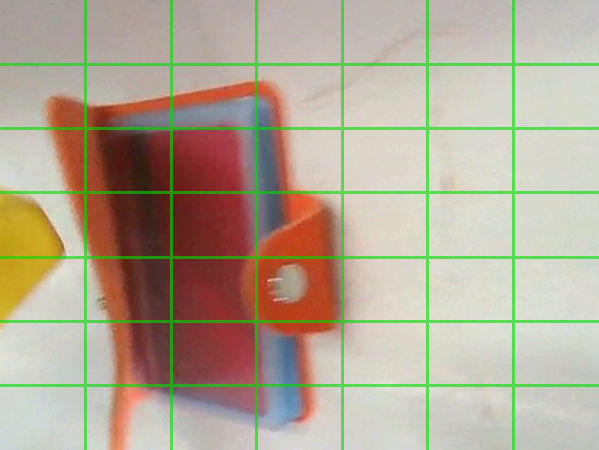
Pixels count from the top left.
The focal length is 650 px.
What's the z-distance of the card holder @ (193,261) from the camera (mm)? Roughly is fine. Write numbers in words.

Two hundred six millimetres.

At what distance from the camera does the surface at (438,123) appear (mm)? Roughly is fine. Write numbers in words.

One hundred fifty-one millimetres.

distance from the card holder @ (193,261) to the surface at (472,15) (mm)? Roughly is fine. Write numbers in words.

One hundred twelve millimetres.

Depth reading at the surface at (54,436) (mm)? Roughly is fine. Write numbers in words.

Two hundred ninety-one millimetres.

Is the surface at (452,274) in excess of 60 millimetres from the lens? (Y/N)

Y.

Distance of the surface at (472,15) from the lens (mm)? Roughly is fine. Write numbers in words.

One hundred forty-two millimetres.

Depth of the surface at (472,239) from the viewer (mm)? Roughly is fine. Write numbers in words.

One hundred fifty-one millimetres.

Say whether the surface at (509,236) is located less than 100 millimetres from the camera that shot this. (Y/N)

N.

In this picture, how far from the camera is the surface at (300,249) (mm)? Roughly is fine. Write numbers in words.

One hundred sixty-four millimetres.

